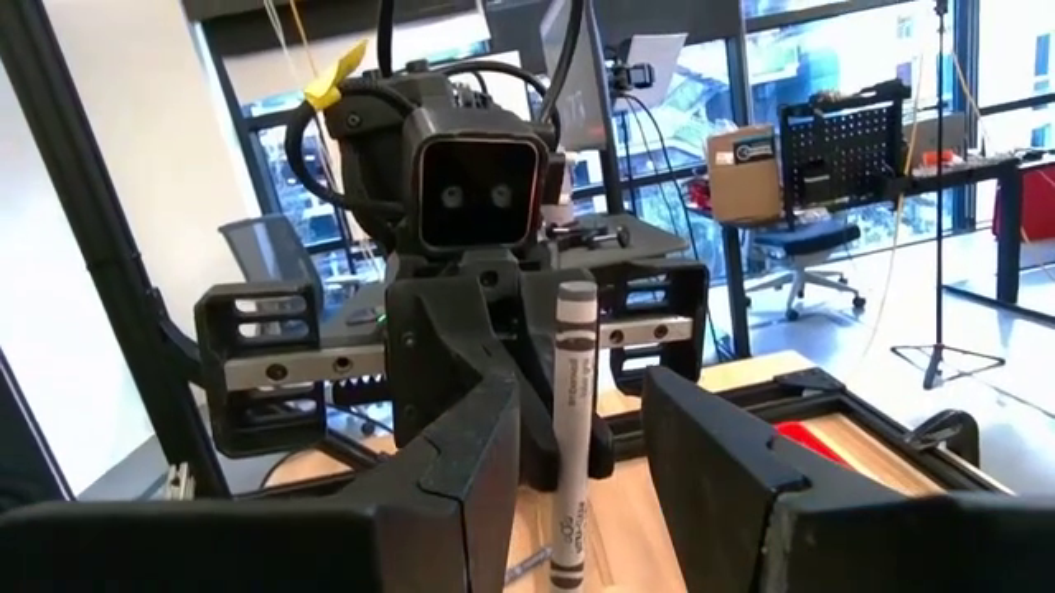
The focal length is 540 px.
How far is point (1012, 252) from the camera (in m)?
2.68
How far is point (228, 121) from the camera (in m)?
3.18
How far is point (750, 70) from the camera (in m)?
3.46
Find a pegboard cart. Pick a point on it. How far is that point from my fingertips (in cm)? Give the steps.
Where the fingertips would meet: at (590, 386), depth: about 10.9 cm
Pegboard cart: at (841, 150), depth: about 203.7 cm
Forward = object depth - fingertip depth = 203.7 - 10.9 = 192.8 cm
Right of the fingertips: about 115.4 cm
Down from the fingertips: about -57.7 cm
Distance = sqrt(forward^2 + right^2 + down^2) = sqrt(192.8^2 + 115.4^2 + (-57.7)^2) = 232.0 cm
